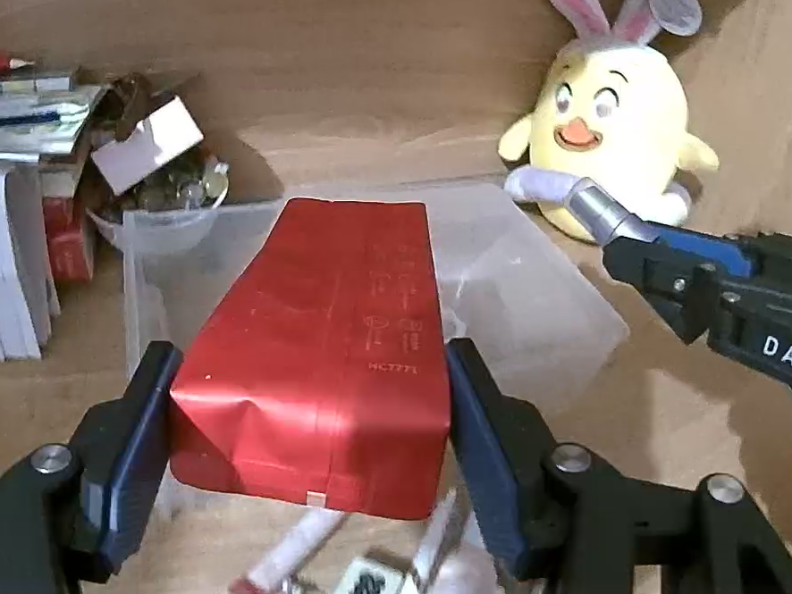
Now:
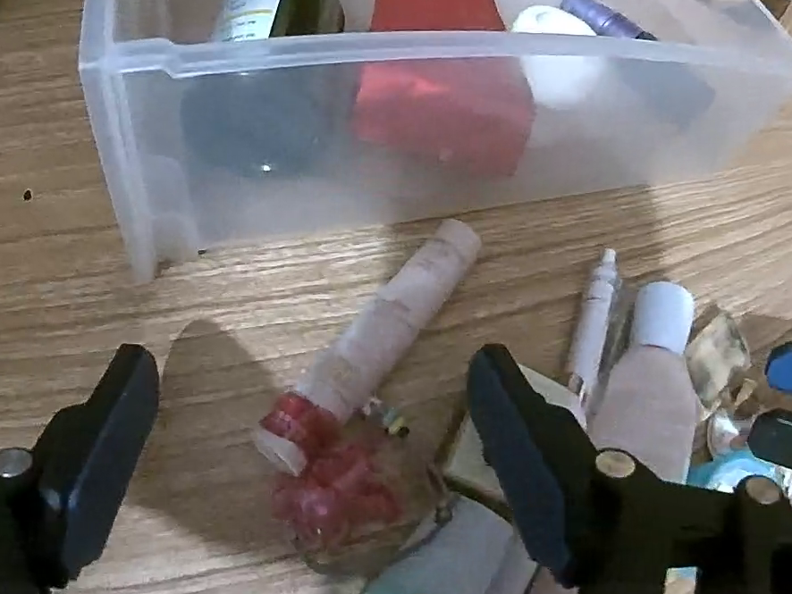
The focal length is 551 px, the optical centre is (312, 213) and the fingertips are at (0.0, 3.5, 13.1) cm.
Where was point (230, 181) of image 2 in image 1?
[212, 480]
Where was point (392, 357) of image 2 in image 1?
[300, 558]
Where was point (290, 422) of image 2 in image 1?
[241, 590]
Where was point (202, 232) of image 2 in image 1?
[196, 499]
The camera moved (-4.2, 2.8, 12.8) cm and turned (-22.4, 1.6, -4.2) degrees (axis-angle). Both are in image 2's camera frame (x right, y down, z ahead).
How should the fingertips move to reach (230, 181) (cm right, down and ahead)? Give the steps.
In image 1: (212, 480)
Lens distortion: too large to triangulate
Depth by eye ≈ 12.0 cm
Right of the camera = (x - centre x) × depth / focal length = (230 - 312) × 12.0 / 551 = -1.8 cm
Down from the camera = (y - centre y) × depth / focal length = (181 - 213) × 12.0 / 551 = -0.7 cm
From the fingertips = (right, down, depth) - fingertips = (-1.8, -0.7, 12.0) - (0.0, 3.5, 13.1) = (-1.8, -4.2, -1.1) cm
Between the fingers? no
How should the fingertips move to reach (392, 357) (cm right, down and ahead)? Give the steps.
In image 1: (300, 558)
Lens distortion: too large to triangulate
Depth by eye ≈ 13.5 cm
Right of the camera ≈ 2.0 cm
Down from the camera ≈ 3.7 cm
From the fingertips = (right, down, depth) - fingertips = (2.0, 3.7, 13.5) - (0.0, 3.5, 13.1) = (2.0, 0.2, 0.4) cm
Between the fingers? maybe
